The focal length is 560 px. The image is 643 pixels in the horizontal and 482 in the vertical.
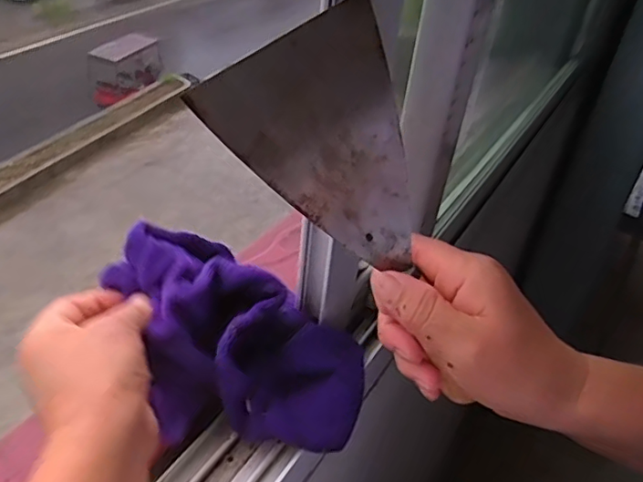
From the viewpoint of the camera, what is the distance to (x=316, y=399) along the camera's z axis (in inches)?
15.05

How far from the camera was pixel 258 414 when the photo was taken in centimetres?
36.6

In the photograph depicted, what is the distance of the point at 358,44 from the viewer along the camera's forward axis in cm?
23.7

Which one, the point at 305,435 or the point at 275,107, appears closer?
the point at 275,107

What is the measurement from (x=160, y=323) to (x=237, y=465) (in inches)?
4.57

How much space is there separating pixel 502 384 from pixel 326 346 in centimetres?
16.7

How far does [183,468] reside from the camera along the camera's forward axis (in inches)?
15.35

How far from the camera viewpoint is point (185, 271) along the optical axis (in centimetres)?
38.1

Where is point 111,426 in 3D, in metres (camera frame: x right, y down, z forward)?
(-0.099, 0.087, 0.279)

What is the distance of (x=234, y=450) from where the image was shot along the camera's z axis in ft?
1.31

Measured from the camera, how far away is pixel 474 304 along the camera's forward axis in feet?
0.87

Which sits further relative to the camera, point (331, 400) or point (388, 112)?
point (331, 400)

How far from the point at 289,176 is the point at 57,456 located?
162 millimetres

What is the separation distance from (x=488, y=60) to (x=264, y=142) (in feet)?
2.65

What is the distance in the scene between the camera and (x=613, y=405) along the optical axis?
27.6 cm

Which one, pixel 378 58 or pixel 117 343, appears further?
pixel 117 343

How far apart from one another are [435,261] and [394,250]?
0.02m

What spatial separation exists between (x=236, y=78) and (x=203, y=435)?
25.8 centimetres

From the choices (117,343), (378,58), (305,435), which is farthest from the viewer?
(305,435)

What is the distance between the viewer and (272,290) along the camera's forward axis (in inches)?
14.32

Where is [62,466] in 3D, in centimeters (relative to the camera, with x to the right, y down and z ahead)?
(-11.1, 9.7, 25.7)

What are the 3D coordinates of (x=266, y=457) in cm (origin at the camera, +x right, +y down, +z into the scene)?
(-3.6, 14.4, 38.6)

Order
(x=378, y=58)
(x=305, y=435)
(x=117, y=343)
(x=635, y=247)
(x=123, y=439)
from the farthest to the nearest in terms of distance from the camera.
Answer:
(x=635, y=247), (x=305, y=435), (x=117, y=343), (x=123, y=439), (x=378, y=58)
